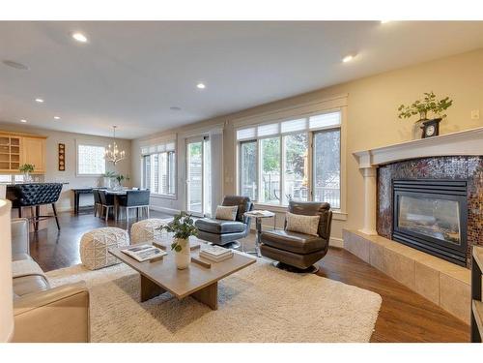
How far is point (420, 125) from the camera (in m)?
2.94
